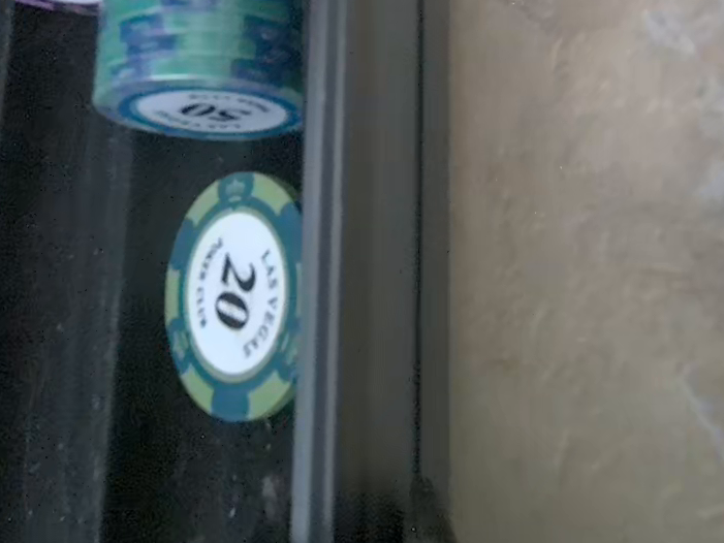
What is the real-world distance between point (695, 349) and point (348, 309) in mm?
58

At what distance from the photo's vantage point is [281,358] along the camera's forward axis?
0.120 m

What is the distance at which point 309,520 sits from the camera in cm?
8.4

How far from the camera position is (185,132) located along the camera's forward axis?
0.126 meters

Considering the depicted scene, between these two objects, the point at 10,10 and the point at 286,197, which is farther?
the point at 10,10

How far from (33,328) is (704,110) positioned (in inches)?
5.41

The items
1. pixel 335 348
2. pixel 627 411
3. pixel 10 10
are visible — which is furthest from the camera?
pixel 10 10

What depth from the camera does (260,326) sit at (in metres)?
0.123

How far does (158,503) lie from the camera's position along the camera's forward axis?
13.8cm

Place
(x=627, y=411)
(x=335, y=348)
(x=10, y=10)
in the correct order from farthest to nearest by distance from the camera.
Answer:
(x=10, y=10), (x=627, y=411), (x=335, y=348)

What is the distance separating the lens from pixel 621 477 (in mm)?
117

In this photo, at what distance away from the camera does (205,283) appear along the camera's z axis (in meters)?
0.130

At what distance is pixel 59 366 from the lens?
6.05 inches

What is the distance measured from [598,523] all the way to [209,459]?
2.71 inches

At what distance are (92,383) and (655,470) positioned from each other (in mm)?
108

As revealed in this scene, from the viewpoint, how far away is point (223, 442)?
0.445ft

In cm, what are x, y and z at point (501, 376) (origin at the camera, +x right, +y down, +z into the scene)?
(2.4, 1.6, 12.6)

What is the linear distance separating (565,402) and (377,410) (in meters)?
0.040

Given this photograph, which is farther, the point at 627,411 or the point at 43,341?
the point at 43,341

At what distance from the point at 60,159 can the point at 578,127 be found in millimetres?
112

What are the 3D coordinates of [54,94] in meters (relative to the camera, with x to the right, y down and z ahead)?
(-0.071, -0.038, 0.154)

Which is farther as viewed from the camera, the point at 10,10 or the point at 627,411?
the point at 10,10

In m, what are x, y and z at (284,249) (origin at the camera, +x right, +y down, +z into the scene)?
(-0.014, -0.004, 0.120)
